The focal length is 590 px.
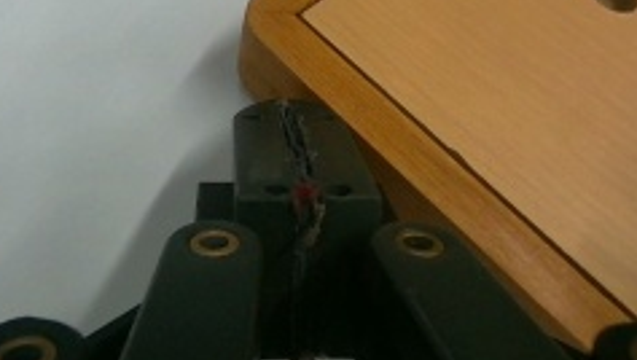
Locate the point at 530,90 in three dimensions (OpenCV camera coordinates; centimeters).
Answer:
(3.7, -1.6, 10.8)

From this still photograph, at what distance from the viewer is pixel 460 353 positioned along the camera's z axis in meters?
0.06

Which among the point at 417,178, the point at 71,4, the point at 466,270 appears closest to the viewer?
the point at 466,270

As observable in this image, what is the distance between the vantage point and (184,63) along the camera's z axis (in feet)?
0.40

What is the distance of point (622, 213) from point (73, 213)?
0.09 metres

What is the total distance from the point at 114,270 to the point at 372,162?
0.05 metres

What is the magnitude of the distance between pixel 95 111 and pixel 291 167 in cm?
5.5

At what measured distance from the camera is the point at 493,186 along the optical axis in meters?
0.10

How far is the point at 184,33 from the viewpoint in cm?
12.5

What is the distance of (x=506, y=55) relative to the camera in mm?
110

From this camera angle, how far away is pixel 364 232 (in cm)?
7.6

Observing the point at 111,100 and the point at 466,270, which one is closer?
the point at 466,270

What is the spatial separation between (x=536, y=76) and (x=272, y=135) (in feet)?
0.17

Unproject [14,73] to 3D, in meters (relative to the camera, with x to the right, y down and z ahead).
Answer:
(-0.064, -0.022, 0.114)

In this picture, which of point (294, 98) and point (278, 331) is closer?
point (278, 331)

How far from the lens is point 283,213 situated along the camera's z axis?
0.243ft

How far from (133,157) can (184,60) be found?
0.03m

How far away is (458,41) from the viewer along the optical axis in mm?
109

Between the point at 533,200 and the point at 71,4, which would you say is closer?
the point at 533,200

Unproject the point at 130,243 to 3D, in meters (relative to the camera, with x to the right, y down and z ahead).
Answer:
(-0.035, 0.012, 0.105)

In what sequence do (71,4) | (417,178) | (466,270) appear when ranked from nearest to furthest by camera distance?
(466,270) < (417,178) < (71,4)

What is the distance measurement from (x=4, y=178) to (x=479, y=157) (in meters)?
0.09

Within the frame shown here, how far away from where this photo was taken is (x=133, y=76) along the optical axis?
0.12 meters
